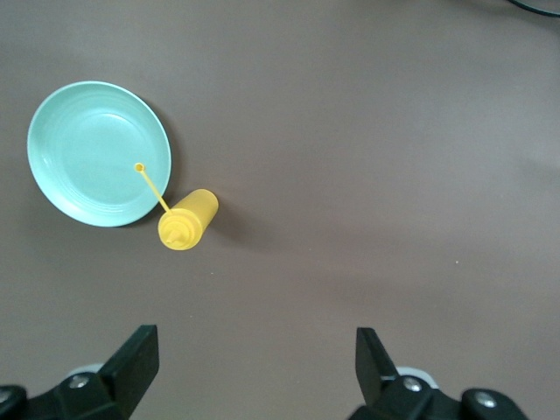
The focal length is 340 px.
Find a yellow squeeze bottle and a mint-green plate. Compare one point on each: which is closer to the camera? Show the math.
Yellow squeeze bottle: at (187, 221), depth ≈ 35.8 cm
Mint-green plate: at (87, 148), depth ≈ 48.2 cm
Comparison: 35.8 < 48.2
Answer: yellow squeeze bottle
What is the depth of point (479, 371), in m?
0.56
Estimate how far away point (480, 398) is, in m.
0.10
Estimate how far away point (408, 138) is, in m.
0.48
